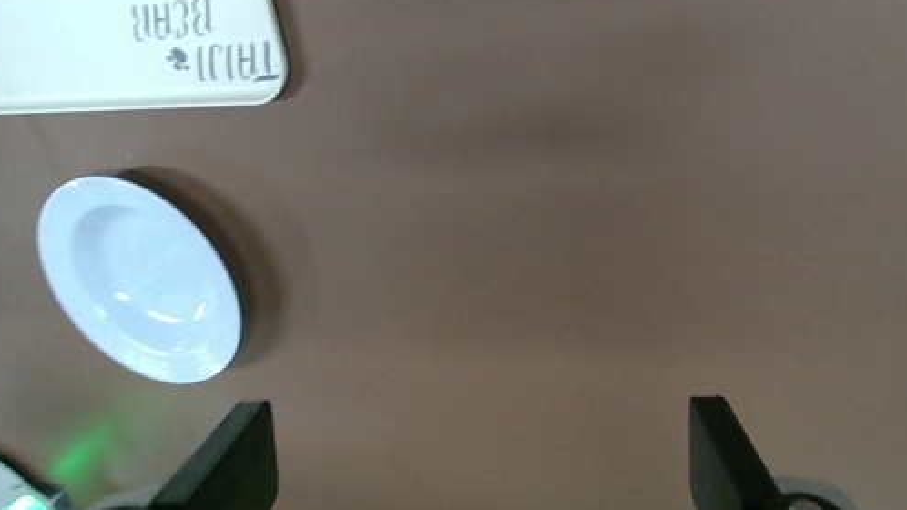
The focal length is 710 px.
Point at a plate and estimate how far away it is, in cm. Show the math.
Pixel: (135, 275)
Endpoints: (52, 193), (225, 365)
Size in pixels = sqrt((225 - 52)**2 + (365 - 193)**2) = 244 px
True size ~ 21.9 cm
Depth = focal length * true size / size in pixels = 710 * 21.9 / 244 = 63.7 cm
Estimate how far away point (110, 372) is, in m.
0.767
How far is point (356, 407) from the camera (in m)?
0.667
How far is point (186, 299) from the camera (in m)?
0.664
